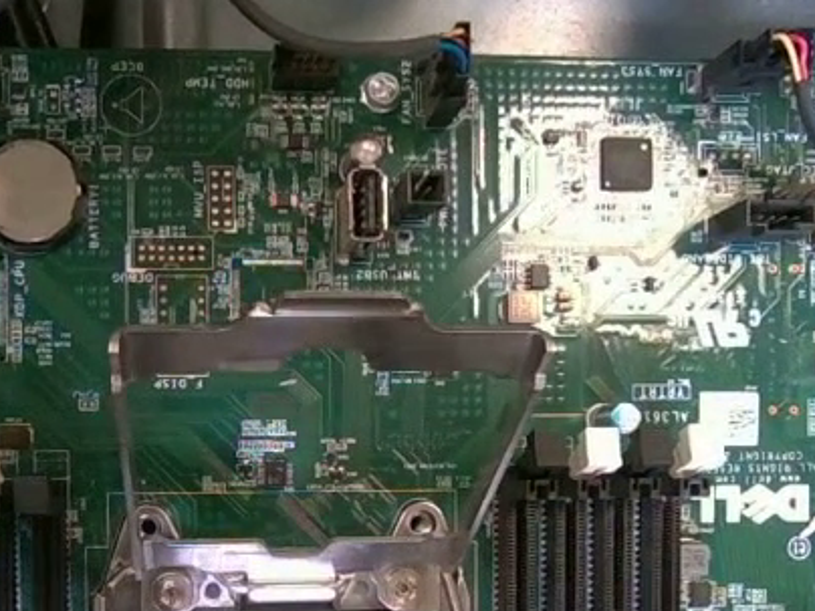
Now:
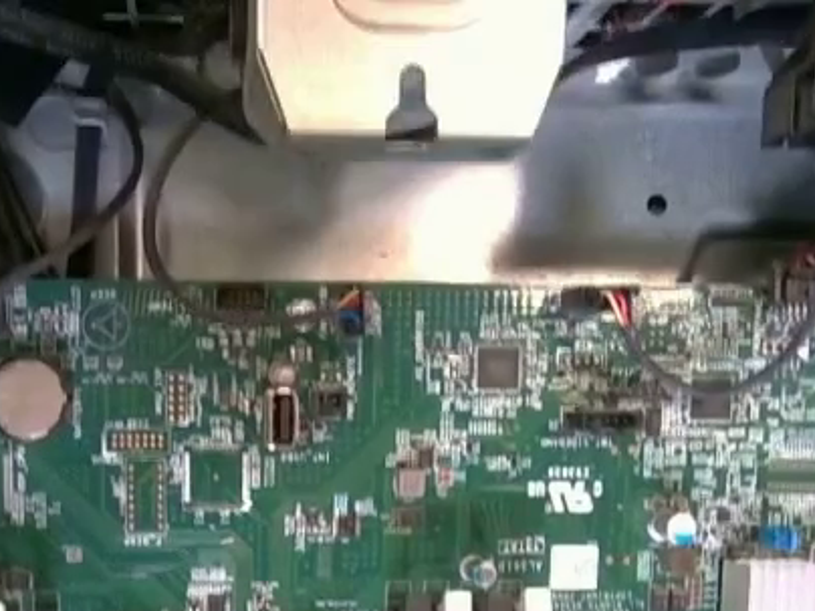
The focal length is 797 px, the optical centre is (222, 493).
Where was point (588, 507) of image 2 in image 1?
[743, 341]
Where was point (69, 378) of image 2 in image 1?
[84, 169]
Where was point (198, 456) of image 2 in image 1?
[250, 273]
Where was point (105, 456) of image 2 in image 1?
[130, 273]
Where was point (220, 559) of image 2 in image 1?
[280, 407]
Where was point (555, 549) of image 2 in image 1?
[705, 396]
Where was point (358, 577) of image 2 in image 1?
[457, 431]
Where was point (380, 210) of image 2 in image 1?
out of view
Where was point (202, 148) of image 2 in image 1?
out of view
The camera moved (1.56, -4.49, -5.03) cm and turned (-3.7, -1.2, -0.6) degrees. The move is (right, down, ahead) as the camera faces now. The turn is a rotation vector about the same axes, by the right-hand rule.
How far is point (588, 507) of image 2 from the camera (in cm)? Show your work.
Same point in image 1: (743, 341)
Lens distortion: small
Corrected for the turn = (743, 341) rotated by (3.7, 1.2, 0.6) degrees = (777, 290)
Disparity in y = 290 − 507 = -217 px
Pixels from centre = 290 − 493 = -203 px
Depth = (focal length × move down − pixels from centre × move ahead) / disparity = (797 × (-4.49) − (-203) × (-5.03)) / (-217) = (-3578.53 − 1021.09) / (-217) = -4599.62 / (-217) = 21.2 cm
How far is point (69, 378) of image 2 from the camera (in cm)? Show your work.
Same point in image 1: (84, 169)
Lens distortion: small
Corrected for the turn = (84, 169) rotated by (3.7, 1.2, 0.6) degrees = (101, 107)
Disparity in y = 107 − 378 = -271 px
Pixels from centre = 107 − 493 = -386 px
Depth = (focal length × move down − pixels from centre × move ahead) / disparity = (797 × (-4.49) − (-386) × (-5.03)) / (-271) = (-3578.53 − 1941.58) / (-271) = -5520.11 / (-271) = 20.4 cm
